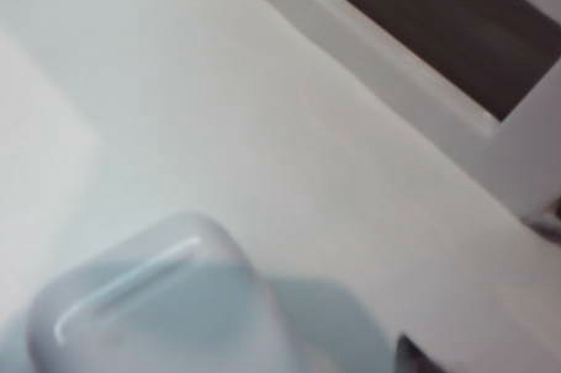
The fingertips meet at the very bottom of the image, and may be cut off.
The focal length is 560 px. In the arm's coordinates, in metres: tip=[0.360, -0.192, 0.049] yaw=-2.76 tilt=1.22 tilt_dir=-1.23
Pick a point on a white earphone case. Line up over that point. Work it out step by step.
White earphone case: pixel (179, 332)
Going straight down, the gripper lands at: (172, 360)
Error right in the image ≈ 0.000 m
Error up in the image ≈ 0.002 m
Image right, in the arm's axes = (cos(yaw), sin(yaw)) = (cos(-2.76), sin(-2.76)) = (-0.928, -0.372)
Image up, in the arm's axes = (-sin(yaw), cos(yaw)) = (0.372, -0.928)
Move = error right × image right + error up × image up = 0.000 × (-0.928, -0.372) + 0.002 × (0.372, -0.928) = (0.001, -0.002) m
New position = tip + move = (0.360, -0.192) + (0.001, -0.002) = (0.361, -0.194) m
Length of the move = √(0.001² + (-0.002)²) = 0.002 m
Lined up to begin with (within 0.02 m)? 0.002 < 0.02, so yes
